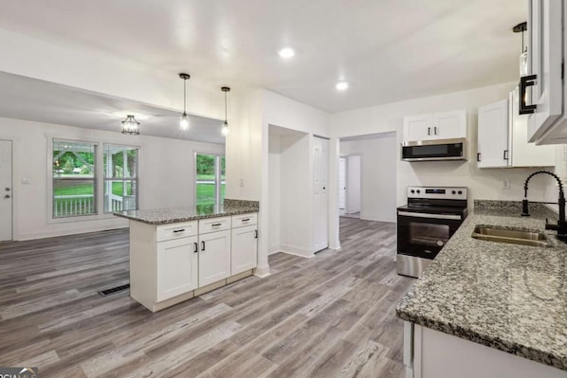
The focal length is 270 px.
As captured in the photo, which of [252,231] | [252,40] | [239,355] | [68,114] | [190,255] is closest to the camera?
[239,355]

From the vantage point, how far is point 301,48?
8.36 feet

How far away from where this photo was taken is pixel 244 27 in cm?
220

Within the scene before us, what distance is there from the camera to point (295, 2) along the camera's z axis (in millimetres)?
1891

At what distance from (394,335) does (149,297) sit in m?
2.28

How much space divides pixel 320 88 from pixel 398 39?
4.42 feet

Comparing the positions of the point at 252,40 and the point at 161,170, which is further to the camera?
the point at 161,170

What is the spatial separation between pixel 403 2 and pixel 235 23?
1248mm

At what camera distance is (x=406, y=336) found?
84 cm

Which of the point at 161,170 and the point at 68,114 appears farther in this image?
the point at 161,170

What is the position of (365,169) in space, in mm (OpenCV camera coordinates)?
(2493, -611, 8247)

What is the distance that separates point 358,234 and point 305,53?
454 cm

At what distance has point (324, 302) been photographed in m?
2.84

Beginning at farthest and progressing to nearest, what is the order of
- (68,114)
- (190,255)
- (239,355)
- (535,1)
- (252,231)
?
(68,114) > (252,231) > (190,255) > (239,355) > (535,1)

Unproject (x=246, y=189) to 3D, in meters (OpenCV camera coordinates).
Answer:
(-0.52, 0.01, 3.80)

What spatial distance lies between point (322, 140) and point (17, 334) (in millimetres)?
4438

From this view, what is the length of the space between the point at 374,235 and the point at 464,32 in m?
4.53

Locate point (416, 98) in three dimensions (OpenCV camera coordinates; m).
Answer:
(1.96, -1.35, 3.99)

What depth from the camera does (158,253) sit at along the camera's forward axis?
258 cm

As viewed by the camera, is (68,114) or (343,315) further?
(68,114)

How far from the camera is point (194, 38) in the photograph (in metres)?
2.36

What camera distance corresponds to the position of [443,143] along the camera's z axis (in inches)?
139

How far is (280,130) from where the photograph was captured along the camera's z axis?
4.22 m
